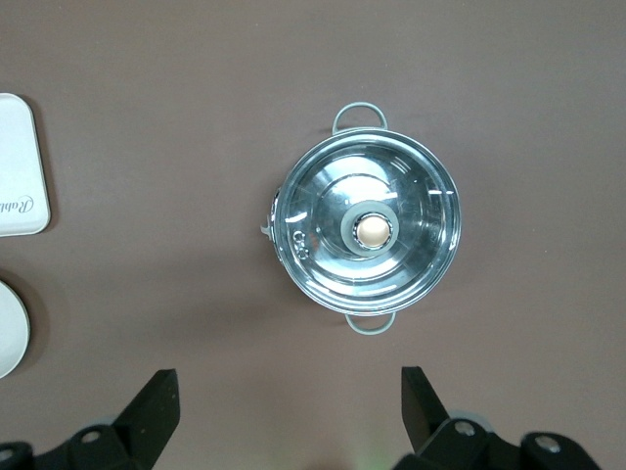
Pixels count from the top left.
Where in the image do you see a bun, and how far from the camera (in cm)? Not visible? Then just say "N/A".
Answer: N/A
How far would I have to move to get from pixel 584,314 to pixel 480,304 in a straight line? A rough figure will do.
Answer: 18 centimeters.
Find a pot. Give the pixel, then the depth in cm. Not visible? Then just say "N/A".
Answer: 366,231, 44 centimeters
